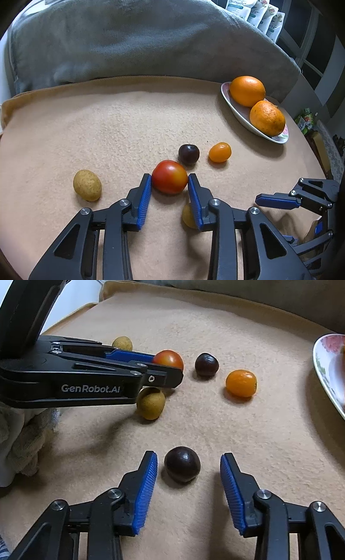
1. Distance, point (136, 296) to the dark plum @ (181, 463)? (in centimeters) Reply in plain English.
The distance is about 36.9 cm.
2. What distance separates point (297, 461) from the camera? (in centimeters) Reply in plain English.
I'd estimate 12.1 cm.
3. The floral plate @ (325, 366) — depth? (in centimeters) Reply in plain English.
Its depth is about 14.4 cm.
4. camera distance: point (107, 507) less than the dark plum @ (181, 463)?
yep
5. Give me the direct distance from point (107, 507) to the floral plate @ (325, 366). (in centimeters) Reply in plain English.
About 21.5 cm apart.
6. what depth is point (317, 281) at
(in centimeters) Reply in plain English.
The camera is 13.7 cm from point (317, 281).
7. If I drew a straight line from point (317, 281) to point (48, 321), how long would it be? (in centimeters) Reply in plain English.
Looks like 47.9 cm.
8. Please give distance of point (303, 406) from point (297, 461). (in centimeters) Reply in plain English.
Around 5.6 cm.
